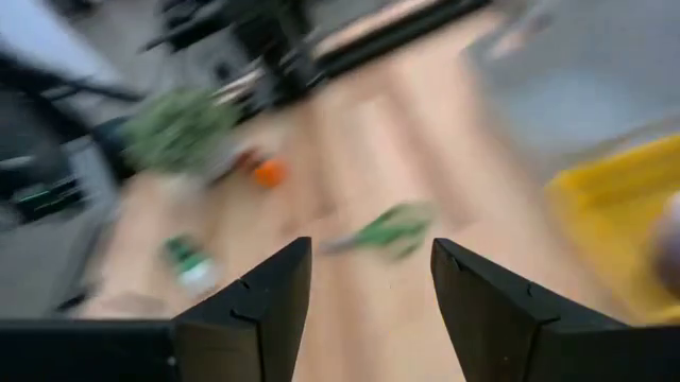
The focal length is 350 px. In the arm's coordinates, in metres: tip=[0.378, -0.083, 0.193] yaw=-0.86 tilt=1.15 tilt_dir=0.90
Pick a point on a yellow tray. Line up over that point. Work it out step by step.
Yellow tray: pixel (610, 194)
Spot straight below the gripper: below the picture
Offset right in the picture ≈ 0.146 m
Offset up in the picture ≈ 0.124 m
Picture right, in the arm's axes = (cos(yaw), sin(yaw)) = (cos(-0.86), sin(-0.86)) = (0.652, -0.758)
Picture up, in the arm's axes = (-sin(yaw), cos(yaw)) = (0.758, 0.652)
Move = offset right × picture right + offset up × picture up = 0.146 × (0.652, -0.758) + 0.124 × (0.758, 0.652) = (0.189, -0.030) m
Goal = tip + move = (0.378, -0.083) + (0.189, -0.030) = (0.567, -0.113) m
Distance to move = √(0.189² + (-0.030)²) = 0.191 m
Lined up already (within 0.02 m)? 0.191 ≥ 0.02, so no
